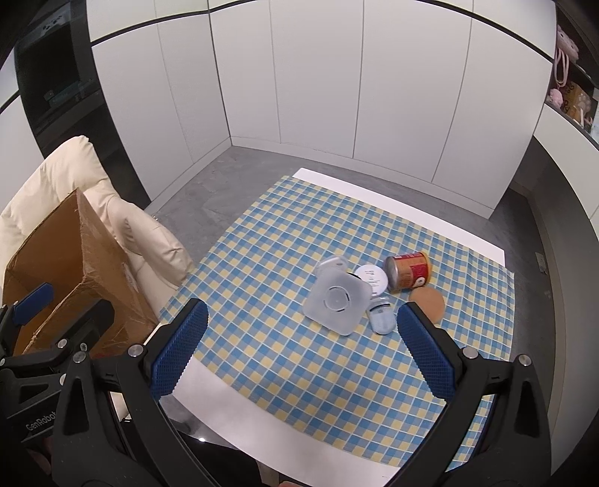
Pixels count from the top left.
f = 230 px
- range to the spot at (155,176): 104.6 centimetres
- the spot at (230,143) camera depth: 152.4 centimetres
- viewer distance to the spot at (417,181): 112.5 centimetres
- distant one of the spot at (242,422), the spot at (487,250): the spot at (487,250)
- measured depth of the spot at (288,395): 24.8 centimetres
